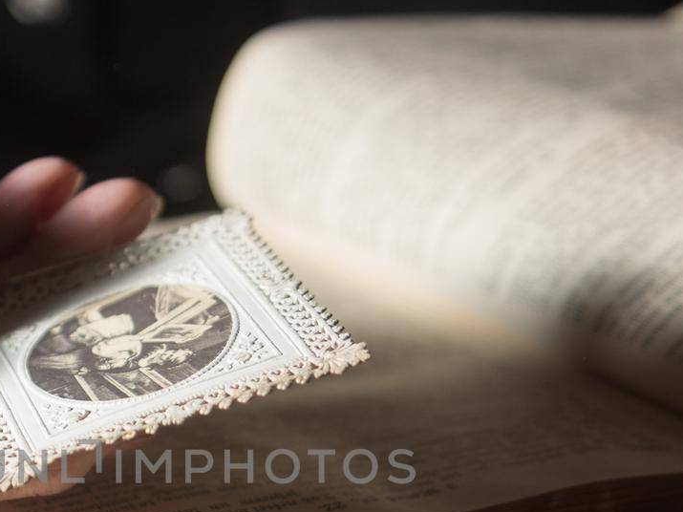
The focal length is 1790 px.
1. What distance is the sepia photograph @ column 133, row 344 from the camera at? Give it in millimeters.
308
